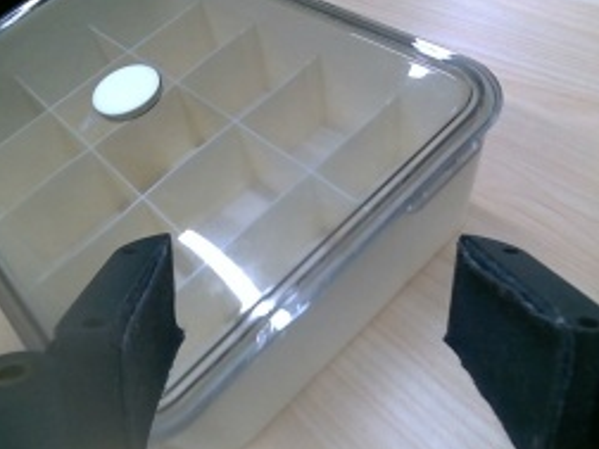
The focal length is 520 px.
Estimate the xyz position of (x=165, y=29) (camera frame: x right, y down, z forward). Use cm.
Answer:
(-9.0, -13.0, 34.2)

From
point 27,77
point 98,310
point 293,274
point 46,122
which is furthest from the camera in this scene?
point 27,77

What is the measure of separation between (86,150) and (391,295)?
18.2 centimetres

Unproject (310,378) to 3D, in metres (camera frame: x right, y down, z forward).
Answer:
(0.004, 0.069, 0.230)

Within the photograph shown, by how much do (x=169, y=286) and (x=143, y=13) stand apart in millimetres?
334

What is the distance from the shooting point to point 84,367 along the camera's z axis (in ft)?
0.220

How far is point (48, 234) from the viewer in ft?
0.920

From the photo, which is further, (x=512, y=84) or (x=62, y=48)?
(x=62, y=48)

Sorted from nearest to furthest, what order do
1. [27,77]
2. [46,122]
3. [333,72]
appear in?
[333,72]
[46,122]
[27,77]

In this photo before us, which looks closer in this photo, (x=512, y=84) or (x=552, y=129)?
(x=552, y=129)

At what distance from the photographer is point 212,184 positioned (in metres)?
0.282

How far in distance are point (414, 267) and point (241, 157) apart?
112mm

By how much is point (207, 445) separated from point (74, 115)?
227mm

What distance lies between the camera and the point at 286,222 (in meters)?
0.249

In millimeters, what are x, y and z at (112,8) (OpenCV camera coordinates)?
(-133, -154, 361)

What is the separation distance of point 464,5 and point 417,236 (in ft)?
0.740

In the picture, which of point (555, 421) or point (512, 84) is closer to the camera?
point (555, 421)

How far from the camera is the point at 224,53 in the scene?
1.031 feet

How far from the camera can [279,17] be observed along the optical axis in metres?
0.294

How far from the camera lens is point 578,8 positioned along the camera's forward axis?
347mm

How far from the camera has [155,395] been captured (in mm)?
82

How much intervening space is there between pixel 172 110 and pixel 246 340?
188mm

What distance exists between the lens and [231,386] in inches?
6.41
